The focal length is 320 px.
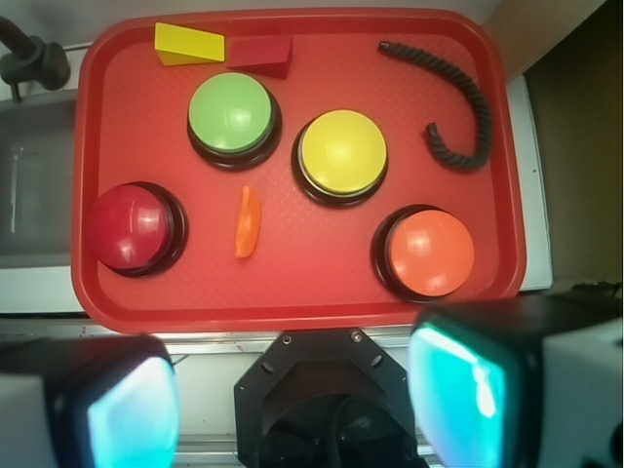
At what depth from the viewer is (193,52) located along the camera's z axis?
298mm

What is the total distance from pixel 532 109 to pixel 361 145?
0.206 m

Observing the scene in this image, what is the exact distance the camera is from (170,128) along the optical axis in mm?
307

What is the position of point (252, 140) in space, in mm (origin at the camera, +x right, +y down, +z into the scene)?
(-39, -85, 279)

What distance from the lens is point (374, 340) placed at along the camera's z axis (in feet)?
0.967

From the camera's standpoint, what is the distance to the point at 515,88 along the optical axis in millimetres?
322

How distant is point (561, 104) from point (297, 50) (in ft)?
0.857

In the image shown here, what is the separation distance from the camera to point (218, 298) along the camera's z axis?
0.295m

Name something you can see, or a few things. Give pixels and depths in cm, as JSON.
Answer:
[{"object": "orange button", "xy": [429, 251], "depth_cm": 26.5}]

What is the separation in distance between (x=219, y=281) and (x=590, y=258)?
0.336 metres

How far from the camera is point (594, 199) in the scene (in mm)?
258

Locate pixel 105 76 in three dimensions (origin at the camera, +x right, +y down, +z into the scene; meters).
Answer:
(-0.193, -0.164, 0.309)

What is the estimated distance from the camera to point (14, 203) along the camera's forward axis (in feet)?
1.017

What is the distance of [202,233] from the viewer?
299 millimetres

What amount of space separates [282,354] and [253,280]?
7.1cm
